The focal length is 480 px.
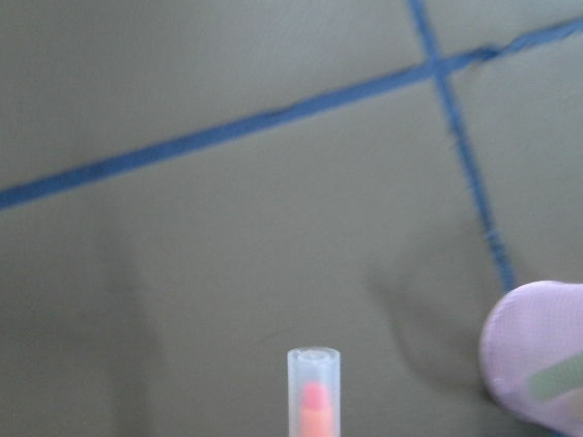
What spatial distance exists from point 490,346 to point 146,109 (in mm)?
256

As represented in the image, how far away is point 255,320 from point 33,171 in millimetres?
149

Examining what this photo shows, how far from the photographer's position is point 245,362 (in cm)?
27.3

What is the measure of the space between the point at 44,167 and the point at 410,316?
232 mm

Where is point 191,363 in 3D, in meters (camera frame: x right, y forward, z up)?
(-0.056, 0.267, -0.081)

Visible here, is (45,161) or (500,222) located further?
(500,222)

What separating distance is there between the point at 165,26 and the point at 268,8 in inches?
2.65

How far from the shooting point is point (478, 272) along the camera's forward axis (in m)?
0.315

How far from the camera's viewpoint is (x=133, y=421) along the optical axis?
25.5cm

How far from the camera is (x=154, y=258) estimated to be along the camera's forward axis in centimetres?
27.1

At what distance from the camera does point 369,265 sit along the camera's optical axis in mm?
299

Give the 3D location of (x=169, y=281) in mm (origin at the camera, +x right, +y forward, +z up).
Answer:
(-69, 271, -35)

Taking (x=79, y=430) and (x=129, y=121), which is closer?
(x=79, y=430)

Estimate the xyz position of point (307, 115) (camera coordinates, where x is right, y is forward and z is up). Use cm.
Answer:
(1.0, 30.5, 6.5)

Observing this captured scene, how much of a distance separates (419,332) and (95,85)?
9.62 inches

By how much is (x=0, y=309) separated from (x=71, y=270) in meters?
0.040

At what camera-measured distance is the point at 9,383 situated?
0.809ft

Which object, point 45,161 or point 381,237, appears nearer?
point 45,161

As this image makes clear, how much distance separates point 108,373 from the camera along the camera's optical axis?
257 millimetres

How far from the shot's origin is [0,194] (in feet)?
0.846

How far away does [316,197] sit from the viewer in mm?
298

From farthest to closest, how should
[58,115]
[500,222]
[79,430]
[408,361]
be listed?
[500,222] → [408,361] → [58,115] → [79,430]

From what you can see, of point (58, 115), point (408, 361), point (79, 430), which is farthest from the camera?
point (408, 361)
